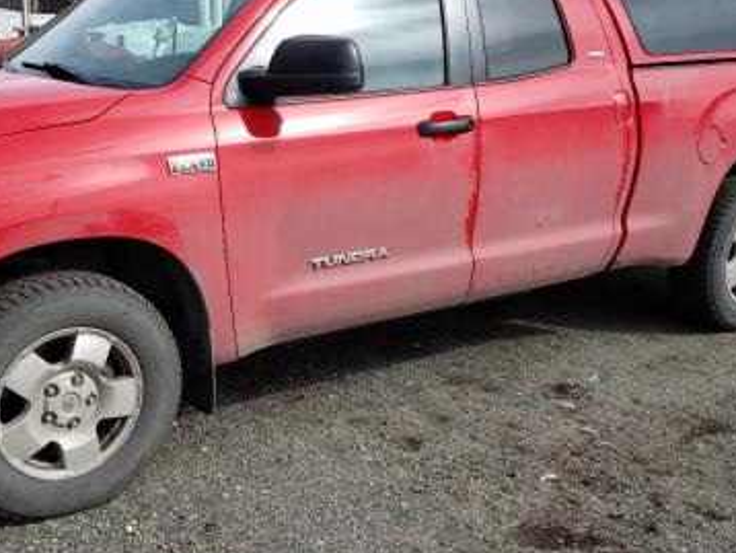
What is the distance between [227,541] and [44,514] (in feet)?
1.90

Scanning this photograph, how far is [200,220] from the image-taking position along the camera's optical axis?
3471mm

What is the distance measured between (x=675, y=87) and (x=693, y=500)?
2003 mm

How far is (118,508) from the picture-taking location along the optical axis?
3469 millimetres

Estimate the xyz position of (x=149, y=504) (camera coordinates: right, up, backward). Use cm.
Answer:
(-72, -75, -351)

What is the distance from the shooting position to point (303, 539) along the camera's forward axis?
3.34 m

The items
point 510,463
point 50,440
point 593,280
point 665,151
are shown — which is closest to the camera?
point 50,440

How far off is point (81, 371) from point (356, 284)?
1109mm

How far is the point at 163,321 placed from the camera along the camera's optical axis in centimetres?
345

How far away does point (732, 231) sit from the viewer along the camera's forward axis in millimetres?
5349

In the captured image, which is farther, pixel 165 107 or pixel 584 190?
pixel 584 190

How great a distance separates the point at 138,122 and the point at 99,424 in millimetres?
975

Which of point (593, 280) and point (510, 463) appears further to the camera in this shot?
point (593, 280)

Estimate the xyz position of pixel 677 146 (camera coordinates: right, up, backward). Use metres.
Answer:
(1.39, 0.59, -4.95)

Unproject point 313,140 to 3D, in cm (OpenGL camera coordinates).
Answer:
(-19, 47, -372)

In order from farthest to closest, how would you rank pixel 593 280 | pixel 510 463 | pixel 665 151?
pixel 593 280, pixel 665 151, pixel 510 463

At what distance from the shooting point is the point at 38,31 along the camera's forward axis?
14.7ft

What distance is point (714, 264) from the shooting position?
5363 millimetres

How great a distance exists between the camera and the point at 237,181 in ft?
11.6

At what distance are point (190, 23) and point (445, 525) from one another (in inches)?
76.8

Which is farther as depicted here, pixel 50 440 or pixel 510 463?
pixel 510 463

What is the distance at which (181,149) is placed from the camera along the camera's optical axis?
3406mm

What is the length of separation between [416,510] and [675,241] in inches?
87.9
